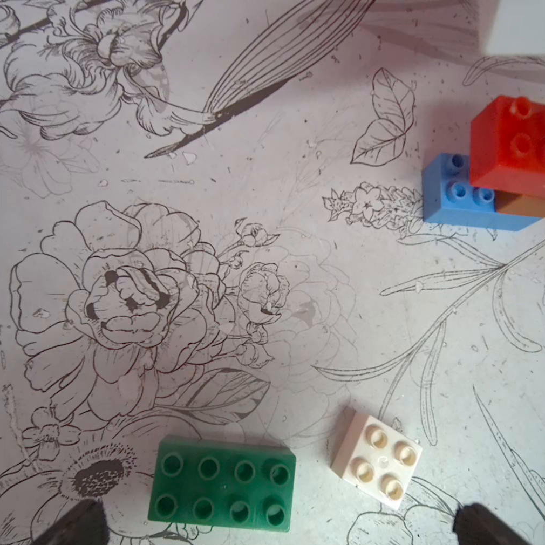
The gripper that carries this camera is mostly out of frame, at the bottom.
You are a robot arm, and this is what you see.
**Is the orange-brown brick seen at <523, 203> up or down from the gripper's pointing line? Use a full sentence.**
For pointing at the orange-brown brick seen at <523, 203>, the required vertical shift in gripper coordinates is up.

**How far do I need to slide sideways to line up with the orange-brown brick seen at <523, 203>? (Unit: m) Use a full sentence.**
With respect to the gripper tips, the lateral displacement of the orange-brown brick seen at <523, 203> is 0.126 metres right.

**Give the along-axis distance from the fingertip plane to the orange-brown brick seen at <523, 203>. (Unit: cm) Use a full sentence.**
Depth-wise, along the approach, the orange-brown brick seen at <523, 203> lies in front of the fingers by 13.4 centimetres.

